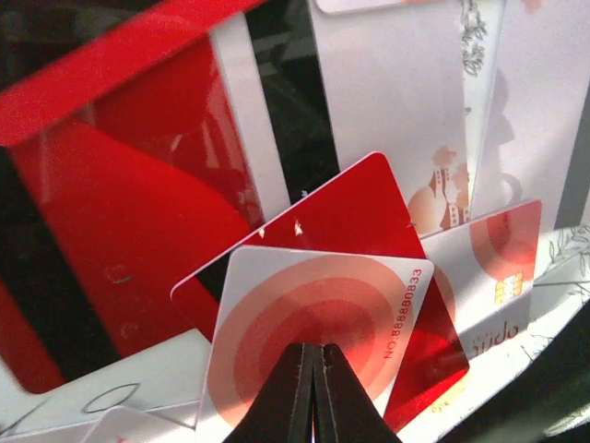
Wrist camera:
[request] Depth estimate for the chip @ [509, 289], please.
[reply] about 4.8 inches
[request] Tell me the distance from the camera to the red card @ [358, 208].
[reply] about 3.6 inches
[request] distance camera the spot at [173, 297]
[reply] about 3.2 inches
